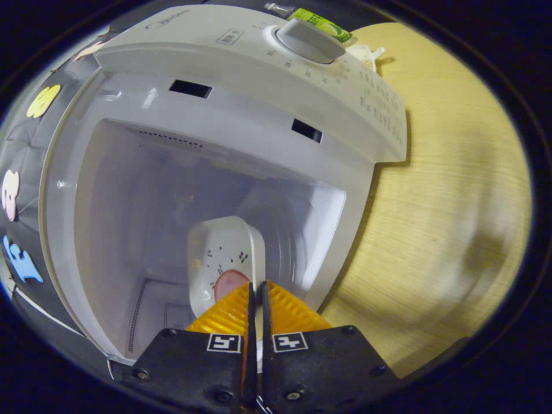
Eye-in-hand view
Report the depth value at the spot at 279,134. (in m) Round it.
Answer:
Approx. 0.11 meters.
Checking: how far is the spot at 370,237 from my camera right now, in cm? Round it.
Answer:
Approx. 17 centimeters.
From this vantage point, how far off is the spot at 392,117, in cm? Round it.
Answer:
Approx. 11 centimeters.
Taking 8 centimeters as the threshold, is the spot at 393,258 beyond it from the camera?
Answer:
Yep.
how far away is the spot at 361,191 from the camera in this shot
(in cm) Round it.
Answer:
Approx. 15 centimeters.
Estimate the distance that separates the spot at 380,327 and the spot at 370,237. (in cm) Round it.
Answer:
Approx. 10 centimeters.
